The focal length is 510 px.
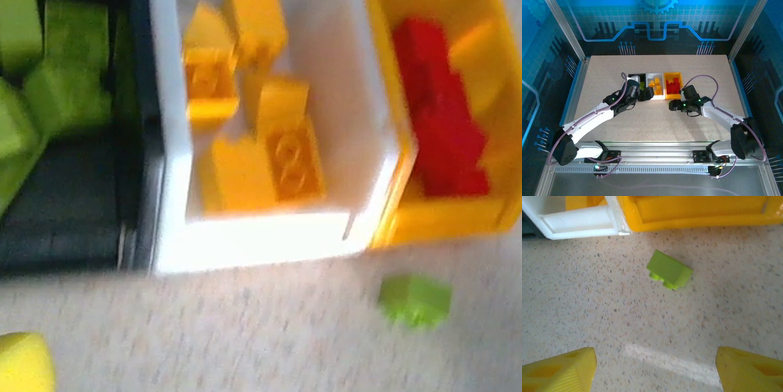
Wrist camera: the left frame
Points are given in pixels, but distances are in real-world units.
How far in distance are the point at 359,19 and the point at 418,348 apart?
0.21 meters

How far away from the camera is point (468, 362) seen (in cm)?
33.6

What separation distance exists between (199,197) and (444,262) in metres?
0.18

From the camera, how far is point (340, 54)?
0.29 meters

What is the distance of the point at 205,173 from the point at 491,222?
0.19 meters

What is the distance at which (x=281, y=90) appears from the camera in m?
0.30

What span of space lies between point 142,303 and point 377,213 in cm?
13.4

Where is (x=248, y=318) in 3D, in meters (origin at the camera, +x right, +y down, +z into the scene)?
(-0.006, 0.068, 0.291)

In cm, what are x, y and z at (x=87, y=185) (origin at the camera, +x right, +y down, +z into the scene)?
(-9.1, -0.6, 27.8)

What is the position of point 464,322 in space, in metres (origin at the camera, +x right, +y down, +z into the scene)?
(0.139, 0.086, 0.344)

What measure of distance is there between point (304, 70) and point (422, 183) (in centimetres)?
11.7

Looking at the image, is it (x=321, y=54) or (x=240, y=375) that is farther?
(x=321, y=54)

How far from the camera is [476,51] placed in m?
0.35

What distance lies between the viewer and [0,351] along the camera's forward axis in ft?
0.28

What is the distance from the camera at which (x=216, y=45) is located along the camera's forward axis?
11.51 inches

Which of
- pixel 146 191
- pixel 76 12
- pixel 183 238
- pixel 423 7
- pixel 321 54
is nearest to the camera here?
pixel 146 191

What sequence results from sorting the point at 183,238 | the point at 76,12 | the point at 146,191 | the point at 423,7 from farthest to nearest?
the point at 423,7 > the point at 76,12 > the point at 183,238 > the point at 146,191

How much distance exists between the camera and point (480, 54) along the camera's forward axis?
0.35 metres

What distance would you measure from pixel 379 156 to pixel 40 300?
183mm

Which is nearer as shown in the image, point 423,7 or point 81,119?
point 81,119

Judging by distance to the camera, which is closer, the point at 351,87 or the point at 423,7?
the point at 351,87

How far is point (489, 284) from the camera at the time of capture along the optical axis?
1.183 feet

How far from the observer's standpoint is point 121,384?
0.852 feet
